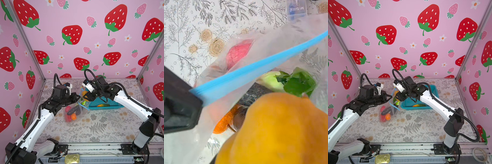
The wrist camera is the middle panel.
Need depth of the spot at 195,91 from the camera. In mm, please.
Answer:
about 103 millimeters
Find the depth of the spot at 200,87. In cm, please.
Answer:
about 10.4 centimeters
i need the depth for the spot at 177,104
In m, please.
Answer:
about 0.101 meters
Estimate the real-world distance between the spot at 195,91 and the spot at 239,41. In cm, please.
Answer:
about 32.2 centimeters
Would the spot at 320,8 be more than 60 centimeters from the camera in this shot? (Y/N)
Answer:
N
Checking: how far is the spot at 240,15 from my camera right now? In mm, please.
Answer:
about 426 millimeters
